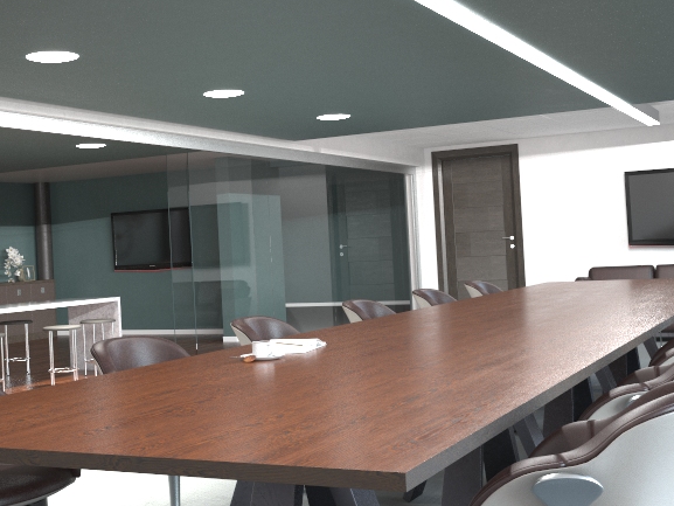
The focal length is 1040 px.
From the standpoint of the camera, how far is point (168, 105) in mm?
6637

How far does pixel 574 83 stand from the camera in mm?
6657

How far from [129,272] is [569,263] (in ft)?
19.8

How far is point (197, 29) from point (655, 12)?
2.04 meters

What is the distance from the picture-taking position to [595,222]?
11.7m

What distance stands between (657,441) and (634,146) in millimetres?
10027

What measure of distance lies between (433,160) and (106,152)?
4490 millimetres

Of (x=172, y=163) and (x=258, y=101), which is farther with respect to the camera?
(x=172, y=163)

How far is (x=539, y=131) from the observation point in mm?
11245

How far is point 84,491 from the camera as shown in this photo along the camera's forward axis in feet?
15.4

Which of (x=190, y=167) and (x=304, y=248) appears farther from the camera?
(x=304, y=248)

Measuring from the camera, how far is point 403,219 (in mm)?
11986

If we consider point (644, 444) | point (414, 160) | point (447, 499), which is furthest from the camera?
point (414, 160)

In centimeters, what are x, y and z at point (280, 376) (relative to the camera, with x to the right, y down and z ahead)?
(-16, 34, 287)

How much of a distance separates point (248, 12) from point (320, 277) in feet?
19.2

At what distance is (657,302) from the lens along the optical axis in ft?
17.3

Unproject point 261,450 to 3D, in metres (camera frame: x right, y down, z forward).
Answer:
(-0.13, 0.35, 1.82)

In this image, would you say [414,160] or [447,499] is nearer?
[447,499]

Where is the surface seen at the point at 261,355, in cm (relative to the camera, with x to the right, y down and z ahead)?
(-25, 33, 334)

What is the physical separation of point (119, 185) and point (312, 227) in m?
5.38

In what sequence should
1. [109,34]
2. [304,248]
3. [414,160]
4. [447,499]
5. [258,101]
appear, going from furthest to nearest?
1. [414,160]
2. [304,248]
3. [258,101]
4. [109,34]
5. [447,499]

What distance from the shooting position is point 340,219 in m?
10.4

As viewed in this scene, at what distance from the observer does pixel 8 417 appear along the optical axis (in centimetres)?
232
